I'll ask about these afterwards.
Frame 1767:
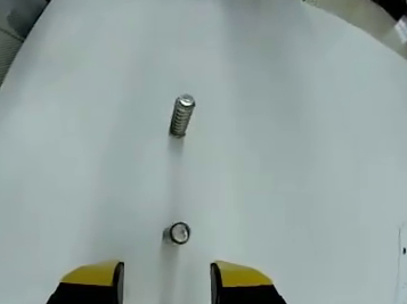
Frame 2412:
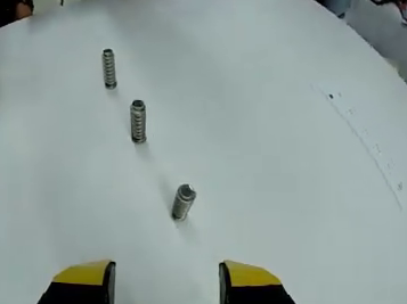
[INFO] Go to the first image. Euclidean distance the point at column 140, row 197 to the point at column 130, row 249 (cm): 4.7
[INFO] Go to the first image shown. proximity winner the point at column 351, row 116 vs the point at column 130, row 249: point at column 130, row 249
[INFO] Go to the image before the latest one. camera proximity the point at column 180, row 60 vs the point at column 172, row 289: point at column 172, row 289
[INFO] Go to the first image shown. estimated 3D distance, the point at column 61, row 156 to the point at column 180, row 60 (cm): 17.1
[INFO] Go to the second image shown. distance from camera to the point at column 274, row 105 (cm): 35.0
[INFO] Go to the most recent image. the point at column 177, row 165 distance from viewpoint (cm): 26.0
